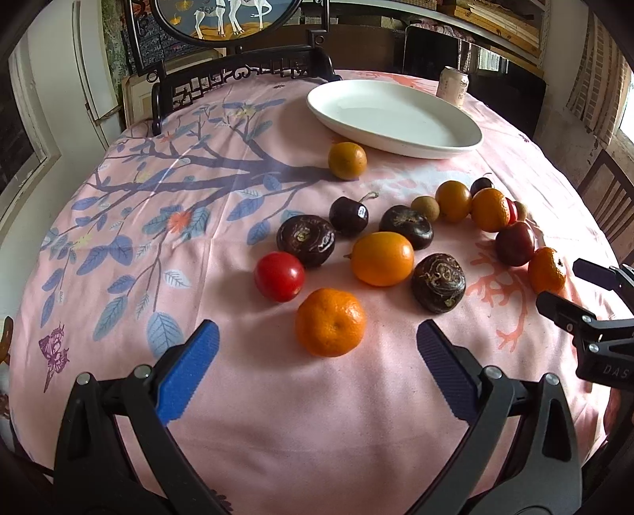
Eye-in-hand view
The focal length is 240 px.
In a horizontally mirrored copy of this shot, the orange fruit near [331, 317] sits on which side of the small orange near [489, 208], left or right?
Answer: Right
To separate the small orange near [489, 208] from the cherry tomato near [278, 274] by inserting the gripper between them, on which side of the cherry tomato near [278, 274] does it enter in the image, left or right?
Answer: Right
